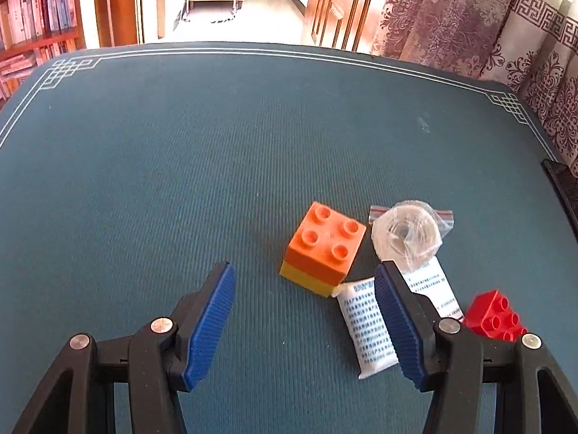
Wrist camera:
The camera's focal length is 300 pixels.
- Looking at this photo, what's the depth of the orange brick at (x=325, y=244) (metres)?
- around 0.143 m
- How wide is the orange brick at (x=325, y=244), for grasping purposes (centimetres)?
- around 3.1 cm
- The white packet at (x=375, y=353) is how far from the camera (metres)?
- around 0.132 m
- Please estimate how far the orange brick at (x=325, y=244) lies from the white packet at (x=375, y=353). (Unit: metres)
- around 0.064 m
